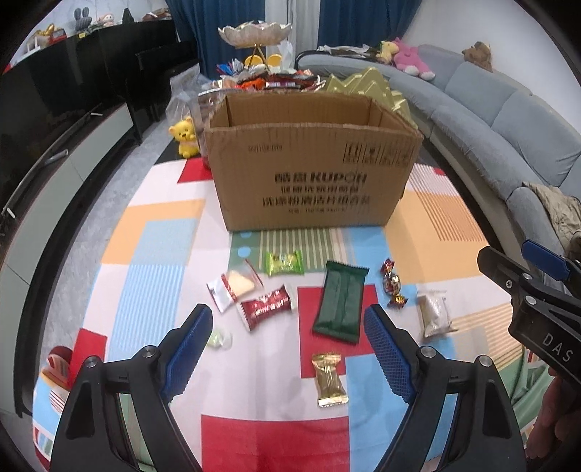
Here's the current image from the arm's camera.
<question>Estimate how far from the lens the counter @ (152, 254) is. Report lengths in centimeters.</question>
<answer>28.5 centimetres</answer>
<question>Tell me the distance from the viewpoint to point (235, 264). Report lengths in centimeters.</question>
<answer>27.8 centimetres</answer>
<question>I'd like the distance from the camera to point (332, 302). Report lengths in centimeters.</question>
<answer>24.0 centimetres</answer>
<question>What's the camera depth reading for point (145, 206)? Report lengths in centimeters.</question>
<answer>34.4 centimetres</answer>
<question>How far off is the counter @ (152, 254) from point (343, 179)? Report lengths in centimeters.</question>
<answer>27.8 centimetres</answer>
